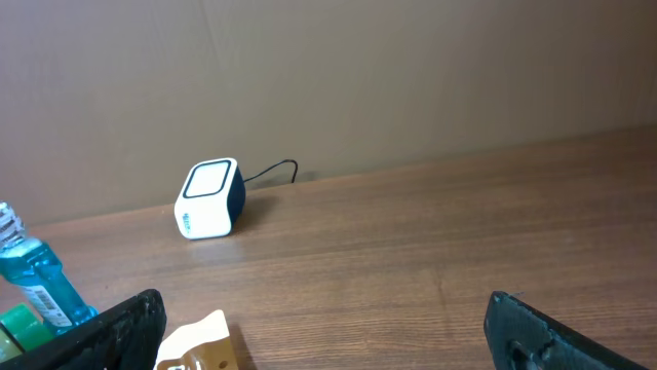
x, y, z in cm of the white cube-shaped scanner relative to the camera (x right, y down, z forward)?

(-17.5, 3.3, 50.1)

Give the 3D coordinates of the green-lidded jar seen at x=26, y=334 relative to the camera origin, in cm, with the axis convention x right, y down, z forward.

(-29.5, 14.8, 32.6)

